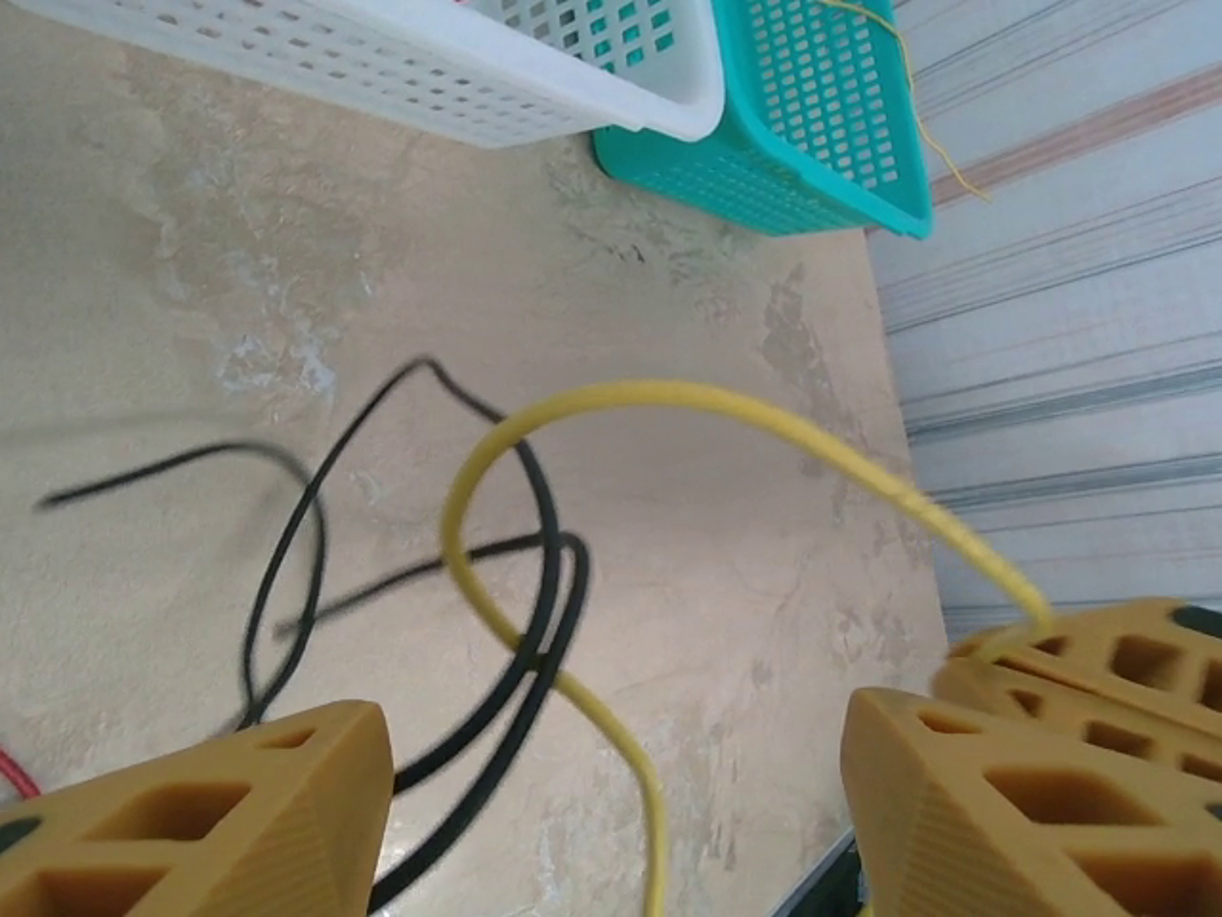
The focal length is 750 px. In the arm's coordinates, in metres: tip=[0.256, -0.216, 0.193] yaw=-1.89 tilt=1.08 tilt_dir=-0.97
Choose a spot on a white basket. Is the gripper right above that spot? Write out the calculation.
White basket: at (524, 71)
Where the gripper would land: (135, 708)
Gap right in the image ≈ 0.037 m
Gap up in the image ≈ 0.179 m
Image right, in the arm's axes = (cos(yaw), sin(yaw)) = (cos(-1.89), sin(-1.89)) = (-0.314, -0.949)
Image up, in the arm's axes = (-sin(yaw), cos(yaw)) = (0.949, -0.314)
Move = gap right · image right + gap up · image up = 0.037 · (-0.314, -0.949) + 0.179 · (0.949, -0.314) = (0.158, -0.091) m
Goal = tip + move = (0.256, -0.216) + (0.158, -0.091) = (0.414, -0.307) m
Length of the move = √(0.158² + (-0.091)²) = 0.182 m
Lined up (within 0.02 m)? 0.182 ≥ 0.02, so no
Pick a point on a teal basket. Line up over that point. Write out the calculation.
Teal basket: at (791, 151)
Where the gripper would land: (135, 708)
Gap right in the image ≈ 0.194 m
Gap up in the image ≈ 0.246 m
Image right, in the arm's axes = (cos(yaw), sin(yaw)) = (cos(-1.89), sin(-1.89)) = (-0.314, -0.949)
Image up, in the arm's axes = (-sin(yaw), cos(yaw)) = (0.949, -0.314)
Move = gap right · image right + gap up · image up = 0.194 · (-0.314, -0.949) + 0.246 · (0.949, -0.314) = (0.173, -0.261) m
Goal = tip + move = (0.256, -0.216) + (0.173, -0.261) = (0.429, -0.477) m
Length of the move = √(0.173² + (-0.261)²) = 0.313 m
Lined up already (within 0.02 m)? 0.313 ≥ 0.02, so no
